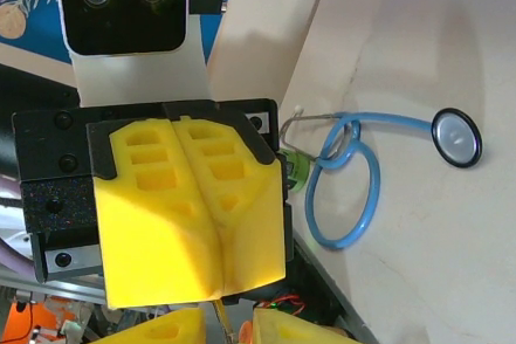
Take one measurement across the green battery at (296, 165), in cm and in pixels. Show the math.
Actual size ~ 4.6 cm
Edge pixels: (293, 152), (301, 187)
Size in the image = sqrt((301 - 293)**2 + (187 - 152)**2) = 36 px
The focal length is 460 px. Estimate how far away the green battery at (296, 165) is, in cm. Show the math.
Distance = focal length * actual size / size in the image = 460 * 4.6 / 36 = 58.8 cm
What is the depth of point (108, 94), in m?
0.169
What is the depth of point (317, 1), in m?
0.745
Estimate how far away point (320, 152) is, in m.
0.570
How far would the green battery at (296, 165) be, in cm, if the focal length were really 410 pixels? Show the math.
Distance = focal length * actual size / size in the image = 410 * 4.6 / 36 = 52.4 cm
